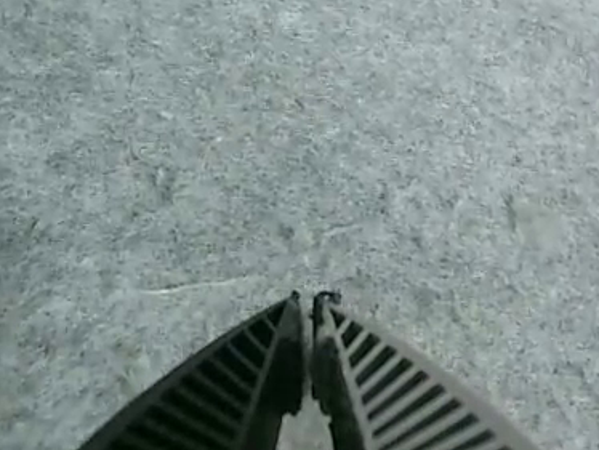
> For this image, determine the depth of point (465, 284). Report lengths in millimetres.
266
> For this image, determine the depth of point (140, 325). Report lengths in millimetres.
218
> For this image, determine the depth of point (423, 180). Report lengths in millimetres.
282
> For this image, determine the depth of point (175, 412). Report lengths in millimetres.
102
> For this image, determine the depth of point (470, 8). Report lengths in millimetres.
339
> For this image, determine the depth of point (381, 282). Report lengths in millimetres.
254
